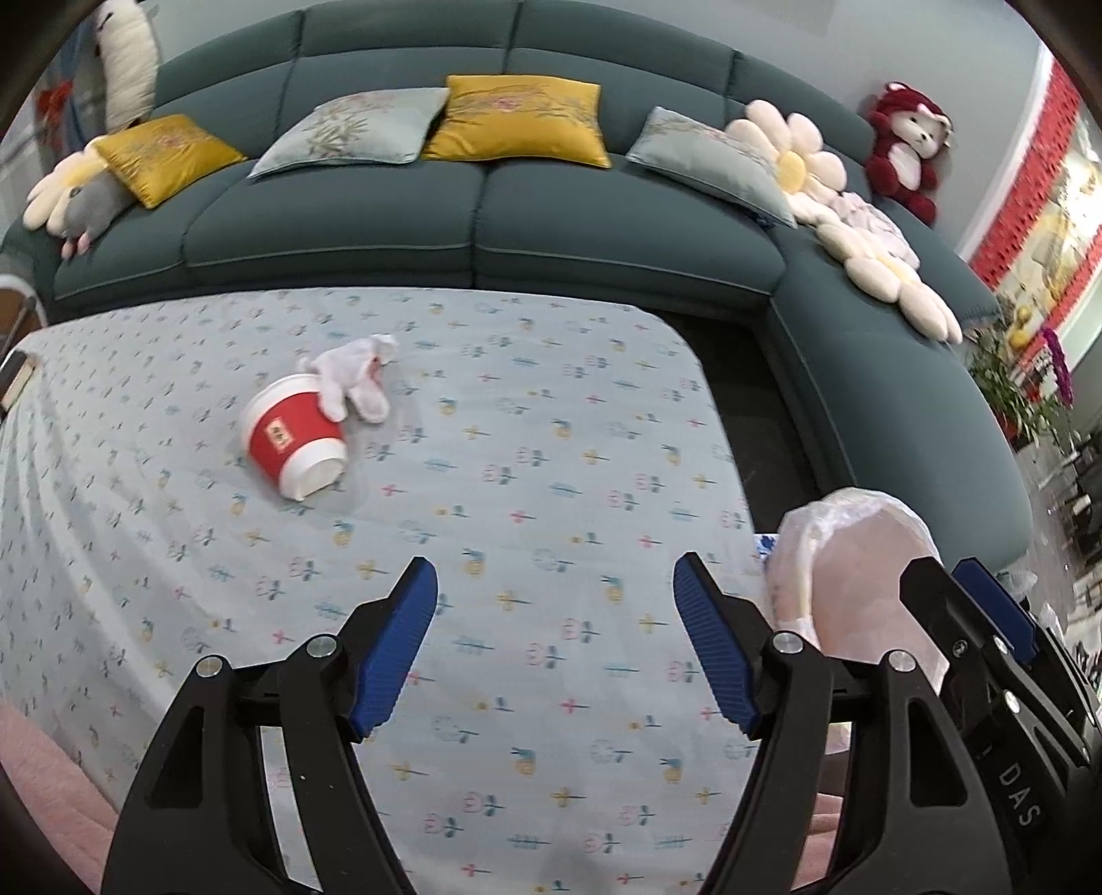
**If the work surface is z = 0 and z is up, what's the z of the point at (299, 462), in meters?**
0.035 m.

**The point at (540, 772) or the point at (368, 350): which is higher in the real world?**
The point at (368, 350).

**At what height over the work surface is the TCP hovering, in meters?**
0.151 m.

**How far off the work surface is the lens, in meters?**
0.277 m.

